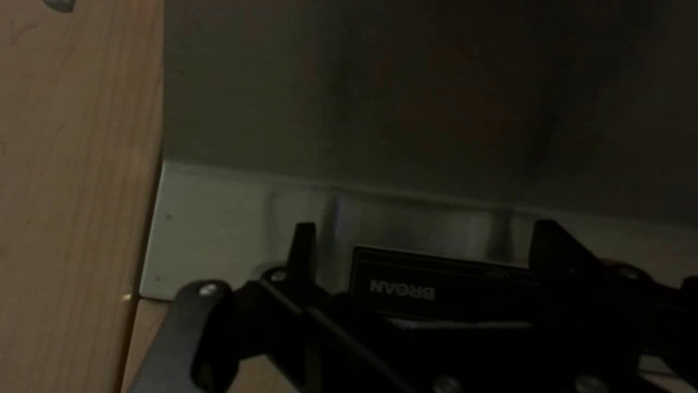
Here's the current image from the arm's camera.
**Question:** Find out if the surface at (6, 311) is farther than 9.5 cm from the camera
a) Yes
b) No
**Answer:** a

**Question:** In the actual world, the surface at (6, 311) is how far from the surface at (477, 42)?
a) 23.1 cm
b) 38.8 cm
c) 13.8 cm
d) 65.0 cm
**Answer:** a

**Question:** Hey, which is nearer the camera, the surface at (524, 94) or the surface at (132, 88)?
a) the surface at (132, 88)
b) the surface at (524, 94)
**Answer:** b

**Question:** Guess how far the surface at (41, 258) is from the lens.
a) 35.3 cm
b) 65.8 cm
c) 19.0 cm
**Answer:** c

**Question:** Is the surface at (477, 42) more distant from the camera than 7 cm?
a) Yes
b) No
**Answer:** a

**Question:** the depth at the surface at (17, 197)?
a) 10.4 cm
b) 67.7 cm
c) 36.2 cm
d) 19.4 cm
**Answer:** d

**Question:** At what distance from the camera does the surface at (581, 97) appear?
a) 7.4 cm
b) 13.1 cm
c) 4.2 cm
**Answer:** b

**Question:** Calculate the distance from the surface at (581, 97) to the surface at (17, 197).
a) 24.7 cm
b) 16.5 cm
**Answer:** a

